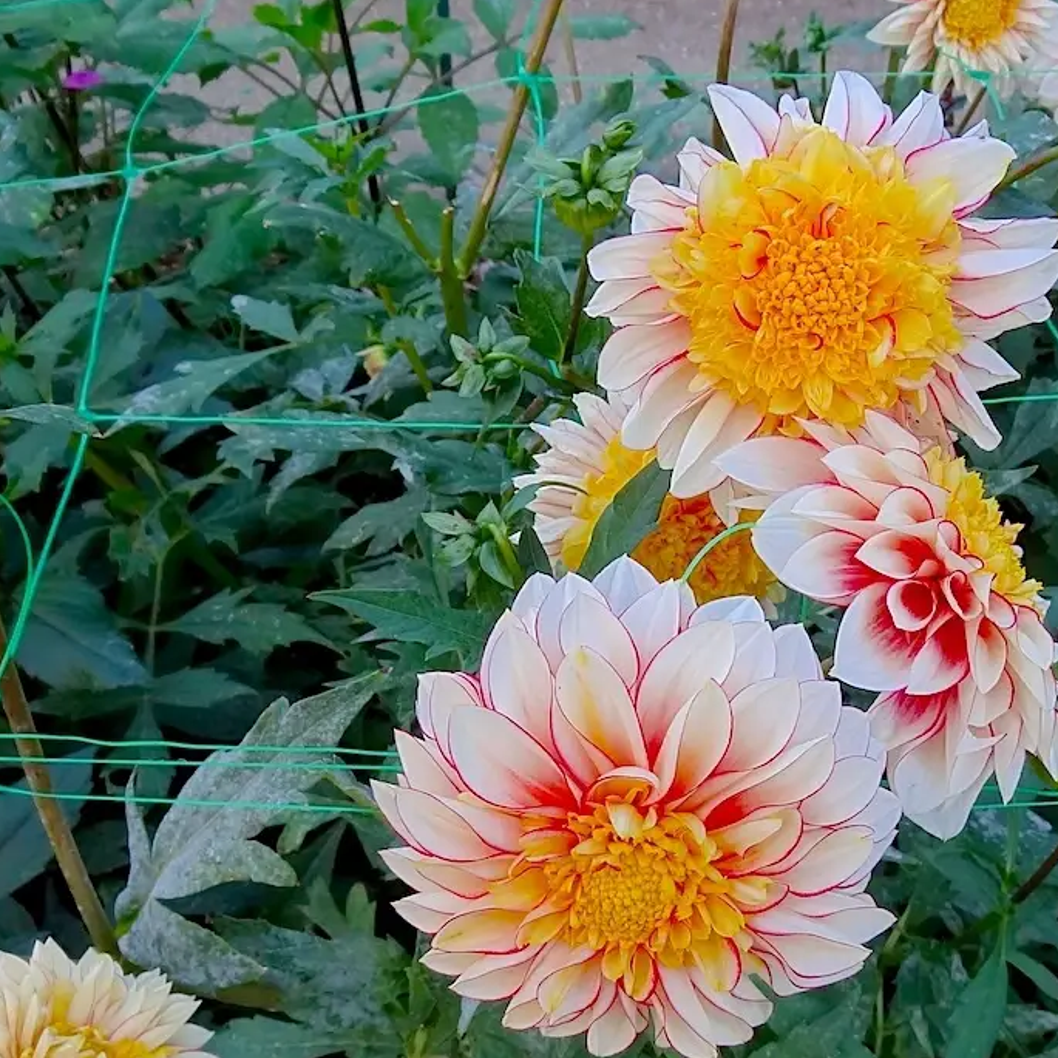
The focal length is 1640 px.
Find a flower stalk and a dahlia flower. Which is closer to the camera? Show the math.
Flower stalk: pixel (522, 91), depth ≈ 48.4 cm
Dahlia flower: pixel (637, 819), depth ≈ 30.7 cm
Compare the depths: 30.7 < 48.4
Closer: dahlia flower
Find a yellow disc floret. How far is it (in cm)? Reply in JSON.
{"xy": [816, 278], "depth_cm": 33.0}
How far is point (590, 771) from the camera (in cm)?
31.3
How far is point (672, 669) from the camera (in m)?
0.310
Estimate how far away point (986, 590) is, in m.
0.319
